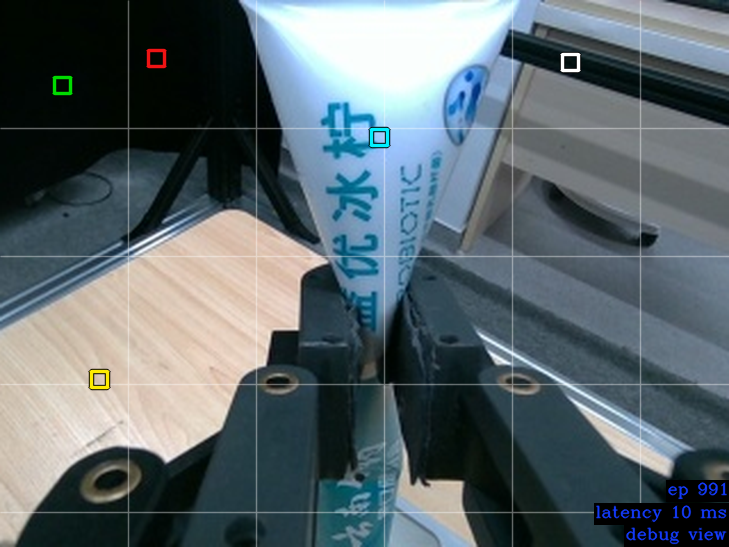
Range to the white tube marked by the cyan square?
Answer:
2.7 inches
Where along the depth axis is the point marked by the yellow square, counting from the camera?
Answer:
15.1 inches
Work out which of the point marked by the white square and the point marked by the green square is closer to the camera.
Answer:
The point marked by the white square
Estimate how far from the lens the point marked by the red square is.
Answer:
55.1 inches
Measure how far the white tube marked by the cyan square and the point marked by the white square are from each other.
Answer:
35.2 inches
